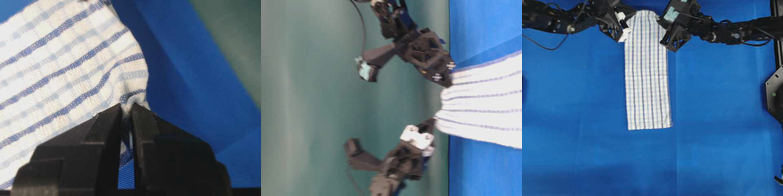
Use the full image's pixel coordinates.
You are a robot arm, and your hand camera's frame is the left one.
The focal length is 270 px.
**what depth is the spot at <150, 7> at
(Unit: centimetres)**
26.6

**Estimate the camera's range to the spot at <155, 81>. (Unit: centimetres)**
24.0

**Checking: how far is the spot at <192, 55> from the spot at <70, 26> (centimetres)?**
11.8

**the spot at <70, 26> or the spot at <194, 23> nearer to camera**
spot at <70, 26>

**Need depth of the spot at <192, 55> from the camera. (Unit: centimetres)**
25.3

